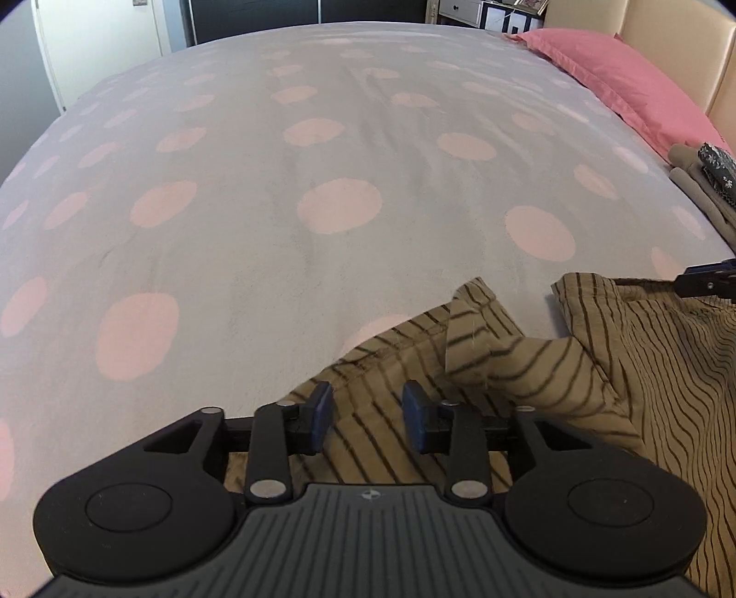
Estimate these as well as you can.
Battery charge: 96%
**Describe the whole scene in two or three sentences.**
A bed with a grey cover patterned with pale pink dots fills most of the view, with a pink pillow near a beige headboard. In front, a brown cloth with dark stripes lies on the bed by a black gripper, and part of another dark gripper shows at the right edge. A white door and some dark furniture are in the background.

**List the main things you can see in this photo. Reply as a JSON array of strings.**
["bed", "dotted bed cover", "striped brown cloth", "pink pillow", "beige headboard", "stack of folded cloth", "white door", "black gripper"]

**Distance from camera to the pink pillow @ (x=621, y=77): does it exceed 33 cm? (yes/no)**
Yes

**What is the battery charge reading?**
96%

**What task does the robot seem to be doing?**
Handling or folding striped cloth

